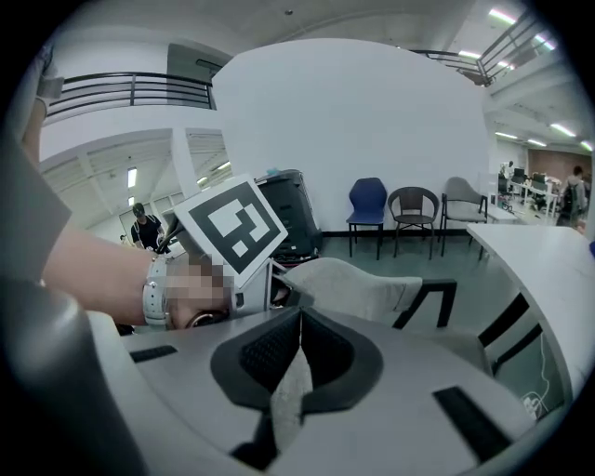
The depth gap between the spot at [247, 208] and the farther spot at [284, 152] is 177 cm.
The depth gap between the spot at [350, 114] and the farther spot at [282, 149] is 55 cm.
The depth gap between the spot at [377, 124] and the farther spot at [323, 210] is 79 cm.
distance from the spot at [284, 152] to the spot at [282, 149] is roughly 6 cm
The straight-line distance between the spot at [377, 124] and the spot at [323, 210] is 133 cm.
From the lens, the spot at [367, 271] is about 130 cm away.
